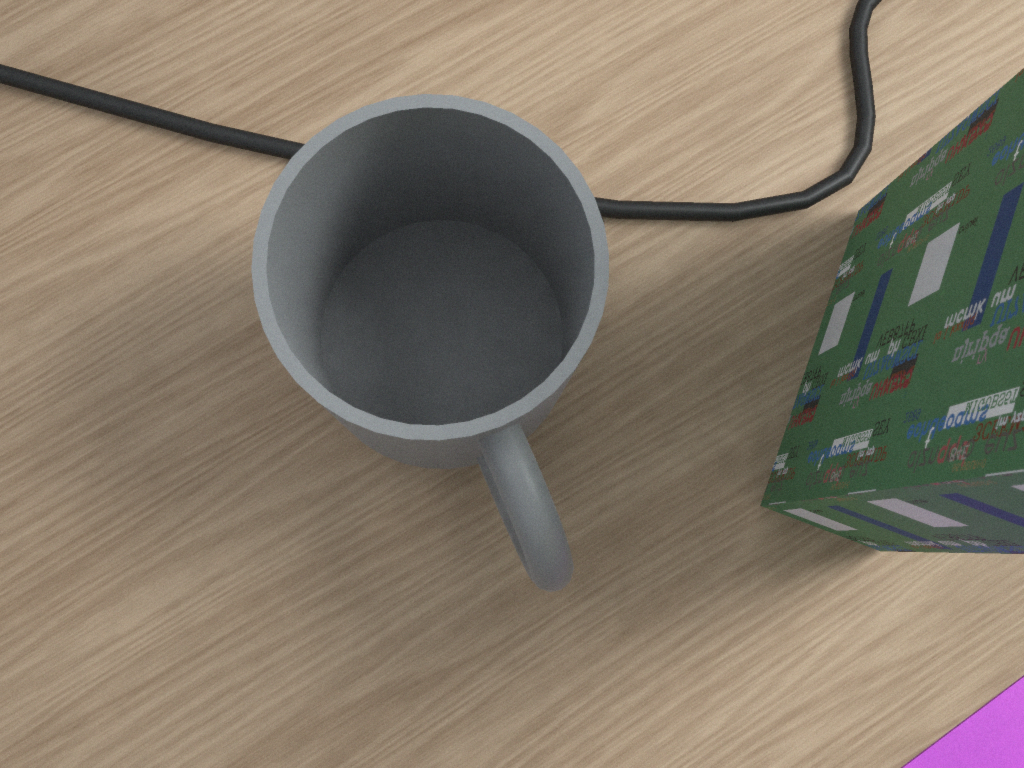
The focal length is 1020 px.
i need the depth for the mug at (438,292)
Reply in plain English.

Its depth is about 0.286 m.

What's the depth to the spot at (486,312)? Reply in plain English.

About 0.286 m.

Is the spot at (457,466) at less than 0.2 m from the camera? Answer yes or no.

No

